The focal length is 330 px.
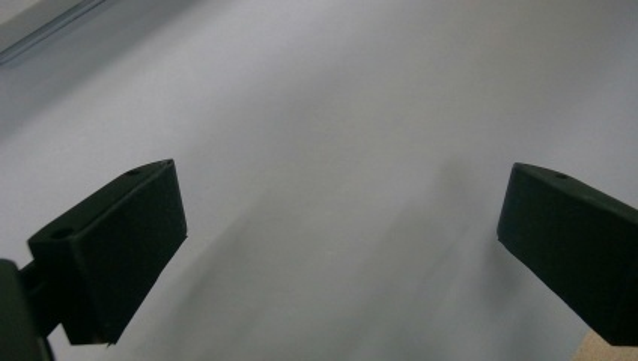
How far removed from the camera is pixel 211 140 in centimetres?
13.4

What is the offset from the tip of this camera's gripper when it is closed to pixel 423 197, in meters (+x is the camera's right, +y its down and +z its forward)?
(0.028, 0.004, 0.008)

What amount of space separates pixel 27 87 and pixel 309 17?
13.5cm

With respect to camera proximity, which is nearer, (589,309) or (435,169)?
(589,309)

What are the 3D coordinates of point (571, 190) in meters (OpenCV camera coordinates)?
(0.053, 0.002, 0.068)

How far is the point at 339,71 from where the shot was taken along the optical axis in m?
0.145

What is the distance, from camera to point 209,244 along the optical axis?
11.7cm

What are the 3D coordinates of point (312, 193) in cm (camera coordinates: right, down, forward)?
(-0.3, 0.5, 12.2)

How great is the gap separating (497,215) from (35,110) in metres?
0.197

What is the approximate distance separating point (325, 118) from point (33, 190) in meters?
0.120

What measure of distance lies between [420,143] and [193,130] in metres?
0.093

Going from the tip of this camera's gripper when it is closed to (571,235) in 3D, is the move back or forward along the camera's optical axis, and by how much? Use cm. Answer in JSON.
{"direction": "back", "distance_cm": 4.4}

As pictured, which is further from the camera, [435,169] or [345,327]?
[435,169]

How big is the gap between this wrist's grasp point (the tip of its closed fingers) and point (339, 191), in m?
0.011

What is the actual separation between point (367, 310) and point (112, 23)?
7.12 inches

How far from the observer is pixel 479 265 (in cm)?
10.9

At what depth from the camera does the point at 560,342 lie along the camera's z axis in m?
0.099

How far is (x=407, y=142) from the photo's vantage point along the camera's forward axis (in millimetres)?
129

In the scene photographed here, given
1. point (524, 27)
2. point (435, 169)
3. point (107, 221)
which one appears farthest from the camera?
point (524, 27)

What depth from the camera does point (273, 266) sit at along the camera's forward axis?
112 mm

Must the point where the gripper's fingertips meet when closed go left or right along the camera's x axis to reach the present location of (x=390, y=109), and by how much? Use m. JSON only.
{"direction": "right", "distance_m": 0.020}

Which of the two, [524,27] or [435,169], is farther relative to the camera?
[524,27]

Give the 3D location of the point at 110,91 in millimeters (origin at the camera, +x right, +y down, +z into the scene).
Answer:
(-95, -41, 147)

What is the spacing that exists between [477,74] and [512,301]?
9.2 centimetres

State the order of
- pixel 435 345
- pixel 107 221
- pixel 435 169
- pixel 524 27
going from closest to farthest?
pixel 107 221, pixel 435 345, pixel 435 169, pixel 524 27

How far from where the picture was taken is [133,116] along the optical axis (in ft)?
0.461

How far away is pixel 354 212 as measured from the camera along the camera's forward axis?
0.389 ft
